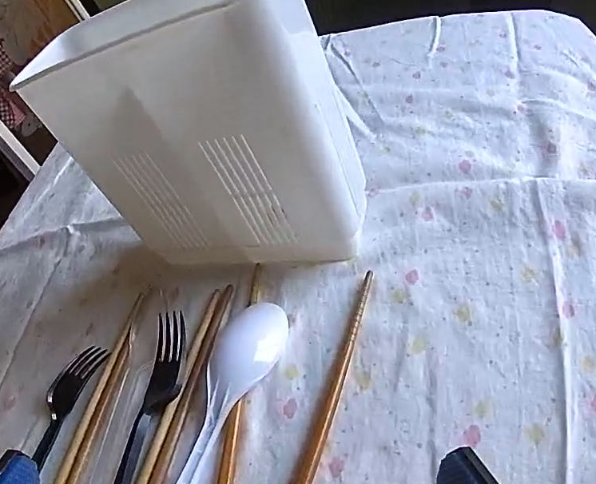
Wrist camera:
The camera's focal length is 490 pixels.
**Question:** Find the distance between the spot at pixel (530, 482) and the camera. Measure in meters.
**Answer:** 0.166 meters

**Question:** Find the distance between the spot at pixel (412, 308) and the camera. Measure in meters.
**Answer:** 0.239 meters

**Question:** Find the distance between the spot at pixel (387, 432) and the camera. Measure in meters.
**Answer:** 0.201 meters

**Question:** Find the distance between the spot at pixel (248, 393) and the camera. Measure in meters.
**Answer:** 0.236 meters

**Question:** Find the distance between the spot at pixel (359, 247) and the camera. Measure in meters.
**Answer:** 0.273 meters

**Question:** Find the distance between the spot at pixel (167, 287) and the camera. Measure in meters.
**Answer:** 0.303 meters

